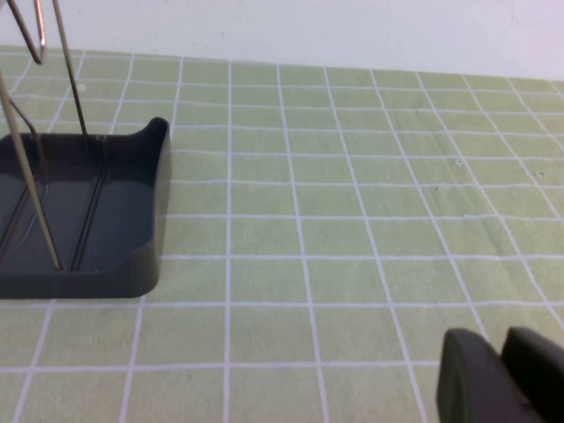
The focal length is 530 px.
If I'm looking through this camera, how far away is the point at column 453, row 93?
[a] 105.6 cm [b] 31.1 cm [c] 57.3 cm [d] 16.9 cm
c
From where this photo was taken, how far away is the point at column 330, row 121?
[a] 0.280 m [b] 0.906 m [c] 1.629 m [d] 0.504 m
d
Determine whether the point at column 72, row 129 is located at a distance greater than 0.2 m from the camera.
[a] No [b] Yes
b
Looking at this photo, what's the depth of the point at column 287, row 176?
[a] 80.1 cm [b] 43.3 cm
b
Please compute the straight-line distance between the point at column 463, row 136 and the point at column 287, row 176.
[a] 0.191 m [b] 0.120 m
a
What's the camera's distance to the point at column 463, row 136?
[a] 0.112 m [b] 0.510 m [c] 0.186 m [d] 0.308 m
b
